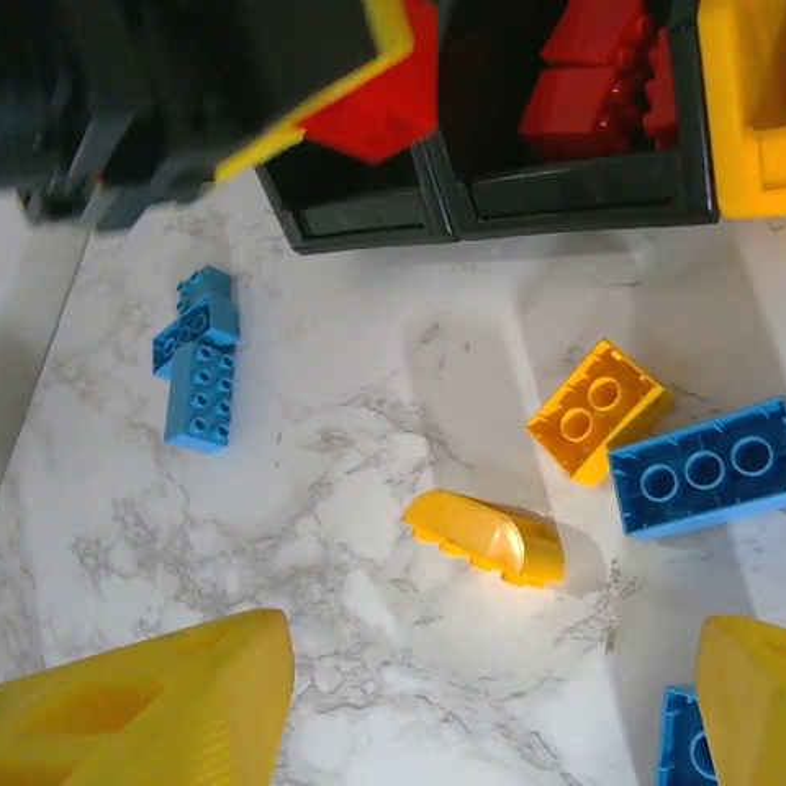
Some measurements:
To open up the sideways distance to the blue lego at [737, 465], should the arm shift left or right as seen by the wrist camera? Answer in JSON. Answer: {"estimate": "left"}
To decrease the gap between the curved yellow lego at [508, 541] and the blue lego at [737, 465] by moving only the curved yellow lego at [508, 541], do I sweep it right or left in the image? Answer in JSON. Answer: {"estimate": "right"}
